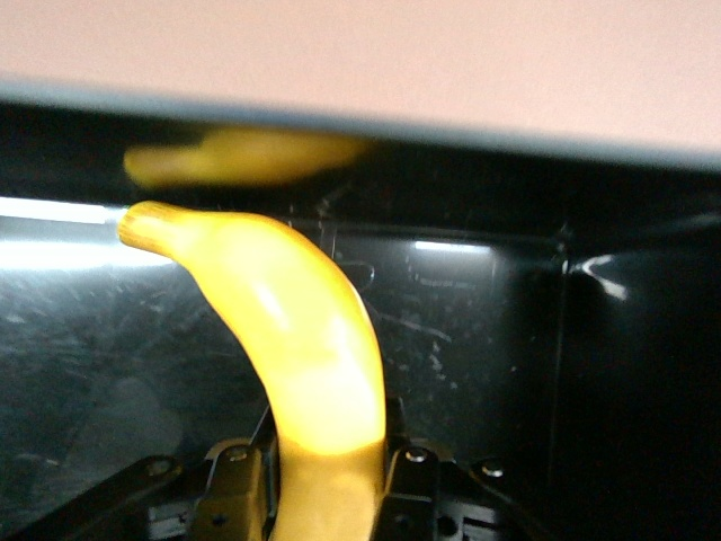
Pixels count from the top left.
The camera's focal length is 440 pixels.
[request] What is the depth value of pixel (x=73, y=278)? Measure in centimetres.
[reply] 17.0
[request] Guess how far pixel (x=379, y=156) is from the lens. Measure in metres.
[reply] 0.104
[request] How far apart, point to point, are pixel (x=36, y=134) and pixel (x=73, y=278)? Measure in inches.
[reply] 3.4
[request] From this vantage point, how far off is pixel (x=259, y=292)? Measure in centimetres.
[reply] 11.8
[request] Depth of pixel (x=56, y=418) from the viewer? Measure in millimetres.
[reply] 170
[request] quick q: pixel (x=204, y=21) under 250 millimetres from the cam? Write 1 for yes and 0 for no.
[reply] 1
